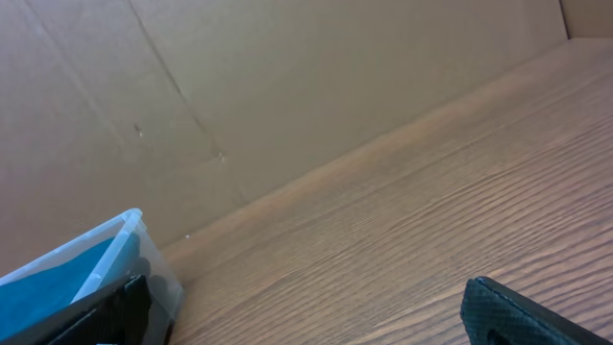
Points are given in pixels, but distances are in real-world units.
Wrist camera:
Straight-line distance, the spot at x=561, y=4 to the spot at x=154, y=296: 81.3 centimeters.
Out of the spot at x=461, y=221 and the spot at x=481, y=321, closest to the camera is the spot at x=481, y=321.
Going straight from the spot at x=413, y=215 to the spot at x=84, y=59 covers 55.9 centimeters.
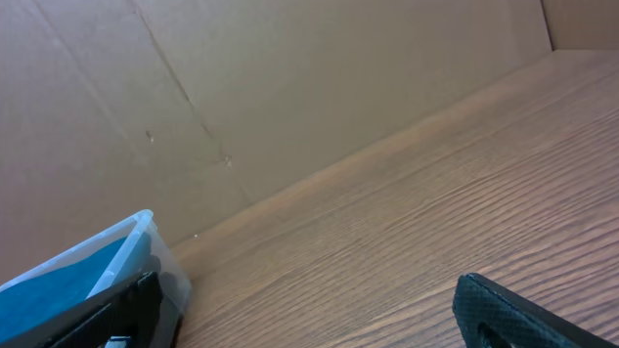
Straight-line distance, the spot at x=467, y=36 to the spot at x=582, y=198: 41.7 centimeters.
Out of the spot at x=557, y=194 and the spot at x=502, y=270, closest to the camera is the spot at x=502, y=270.
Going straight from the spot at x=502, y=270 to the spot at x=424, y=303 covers 7.3 centimeters.
